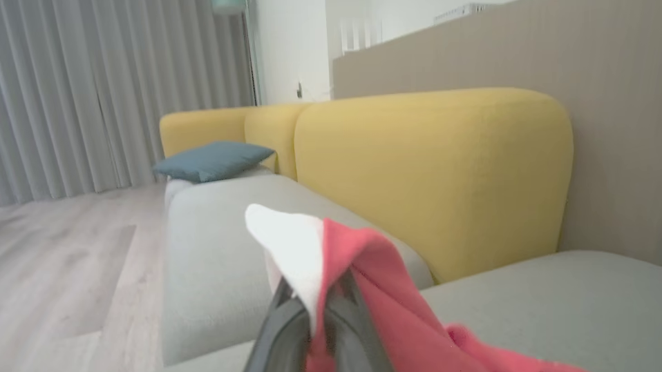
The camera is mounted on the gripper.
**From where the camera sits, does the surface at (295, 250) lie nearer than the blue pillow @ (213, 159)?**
Yep

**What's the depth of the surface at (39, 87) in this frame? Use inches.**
Close to 114.3 inches.

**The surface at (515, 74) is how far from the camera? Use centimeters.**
I'd estimate 91.4 centimeters.

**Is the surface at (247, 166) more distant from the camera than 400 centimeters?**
Nope

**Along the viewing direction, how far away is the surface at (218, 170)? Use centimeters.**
161.6 centimeters, roughly.

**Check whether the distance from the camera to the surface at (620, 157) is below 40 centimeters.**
Nope

